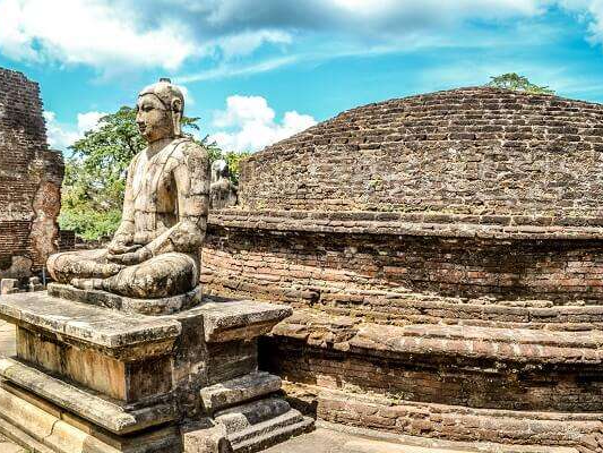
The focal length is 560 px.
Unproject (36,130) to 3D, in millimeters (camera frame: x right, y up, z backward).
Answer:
(-6768, 2446, -14392)

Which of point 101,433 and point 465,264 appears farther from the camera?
point 465,264

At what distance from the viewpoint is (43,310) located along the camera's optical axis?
14.6 ft

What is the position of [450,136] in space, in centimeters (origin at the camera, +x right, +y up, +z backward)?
(166, 100, -617)

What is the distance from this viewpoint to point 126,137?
2333 centimetres

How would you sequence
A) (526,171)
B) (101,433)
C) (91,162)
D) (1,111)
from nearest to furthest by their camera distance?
(101,433), (526,171), (1,111), (91,162)

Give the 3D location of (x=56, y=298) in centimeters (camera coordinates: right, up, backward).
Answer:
(-215, -63, -493)

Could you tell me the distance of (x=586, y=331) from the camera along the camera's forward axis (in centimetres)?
501

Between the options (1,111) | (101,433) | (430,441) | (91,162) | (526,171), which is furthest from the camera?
(91,162)

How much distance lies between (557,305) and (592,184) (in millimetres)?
1590

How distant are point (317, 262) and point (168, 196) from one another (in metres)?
1.78

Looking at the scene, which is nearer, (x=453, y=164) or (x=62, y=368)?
(x=62, y=368)

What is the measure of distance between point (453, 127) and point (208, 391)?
3.94 m

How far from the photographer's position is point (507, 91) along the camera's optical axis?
22.5ft

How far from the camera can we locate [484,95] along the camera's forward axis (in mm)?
6782

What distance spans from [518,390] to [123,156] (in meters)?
21.3

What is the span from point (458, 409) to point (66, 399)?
10.4 ft

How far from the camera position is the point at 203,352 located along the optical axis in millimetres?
4305

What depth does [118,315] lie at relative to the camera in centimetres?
412

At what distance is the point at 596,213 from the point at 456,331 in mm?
2242

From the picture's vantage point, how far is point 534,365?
458 cm

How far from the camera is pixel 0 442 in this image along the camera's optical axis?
449 centimetres

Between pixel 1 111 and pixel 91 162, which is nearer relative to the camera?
pixel 1 111
